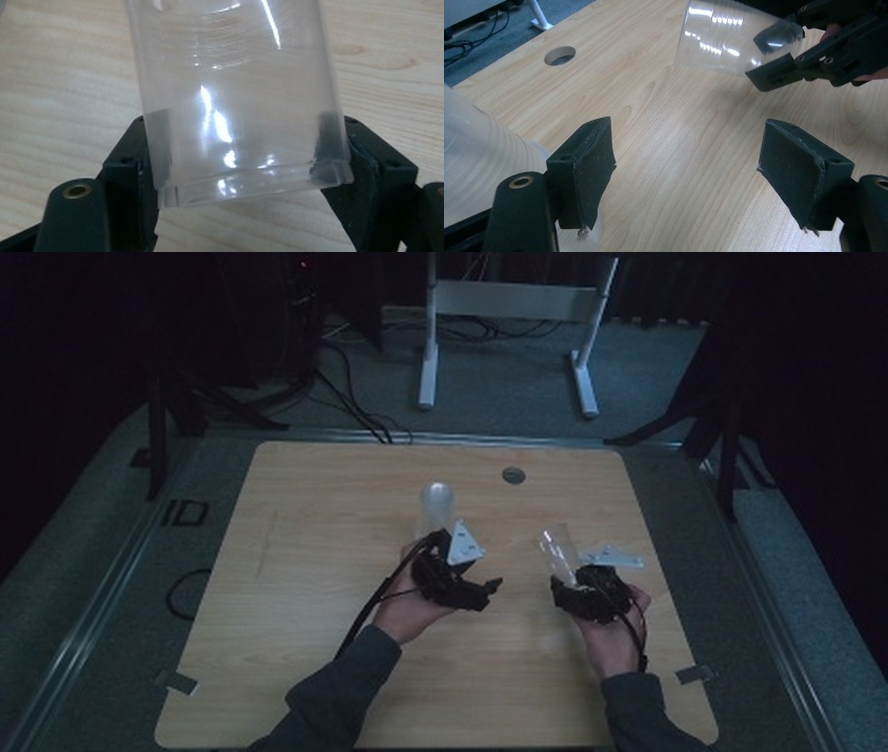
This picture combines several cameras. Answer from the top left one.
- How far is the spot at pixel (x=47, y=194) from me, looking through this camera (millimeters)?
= 153
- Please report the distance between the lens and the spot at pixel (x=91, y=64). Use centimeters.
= 19.1
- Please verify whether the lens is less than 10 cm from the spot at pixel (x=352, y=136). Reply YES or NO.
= YES
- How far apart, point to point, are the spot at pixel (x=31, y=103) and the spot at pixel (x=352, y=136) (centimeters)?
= 17.1
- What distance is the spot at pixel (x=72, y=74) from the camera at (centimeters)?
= 18.7
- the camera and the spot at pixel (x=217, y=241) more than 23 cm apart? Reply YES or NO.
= NO
